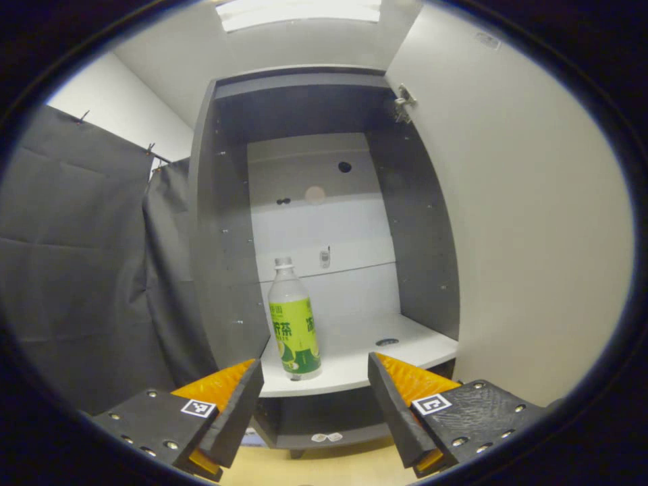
Q: From the camera's point of view, how much farther is the surface at (410, 142) than the surface at (224, 381)?
A. 6.1 inches B. 19.0 inches C. 33.5 inches D. 10.7 inches
A: D.
Q: Determine whether the bottle at (292, 322) is positioned farther from the camera than the surface at (247, 213).
A. Yes B. No
A: B.
Q: Estimate how far from the lens the surface at (271, 296) is.
A. 11.7 inches B. 5.5 inches
A: A.
Q: Give me the depth of the surface at (225, 159).
A. 14.4 inches B. 22.6 inches C. 5.8 inches D. 9.1 inches
A: A.
Q: What is the distance between the camera and the surface at (324, 218)?
A. 12.5 inches B. 22.2 inches C. 7.0 inches
A: B.
Q: Checking: how far is the bottle at (292, 322) from the surface at (324, 218)?
A. 4.9 inches B. 13.7 inches C. 8.2 inches
A: B.
Q: Looking at this photo, what's the depth of the surface at (333, 136)?
A. 3.0 inches B. 11.9 inches C. 23.6 inches D. 6.0 inches
A: C.
